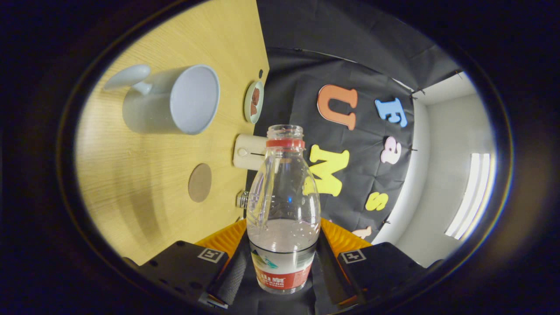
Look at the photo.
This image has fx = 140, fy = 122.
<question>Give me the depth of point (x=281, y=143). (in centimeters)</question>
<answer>Somewhere near 10.5 centimeters.</answer>
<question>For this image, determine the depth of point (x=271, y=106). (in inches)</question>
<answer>About 30.1 inches from the camera.</answer>
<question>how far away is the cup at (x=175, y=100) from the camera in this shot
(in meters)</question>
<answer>It's roughly 0.077 meters from the lens.</answer>
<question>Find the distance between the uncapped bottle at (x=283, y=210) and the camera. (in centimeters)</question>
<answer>Approximately 9.5 centimeters.</answer>
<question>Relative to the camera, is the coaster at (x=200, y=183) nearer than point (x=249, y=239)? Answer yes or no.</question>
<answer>No.</answer>
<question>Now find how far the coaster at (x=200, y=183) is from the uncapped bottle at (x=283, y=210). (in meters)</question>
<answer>approx 0.281 meters</answer>
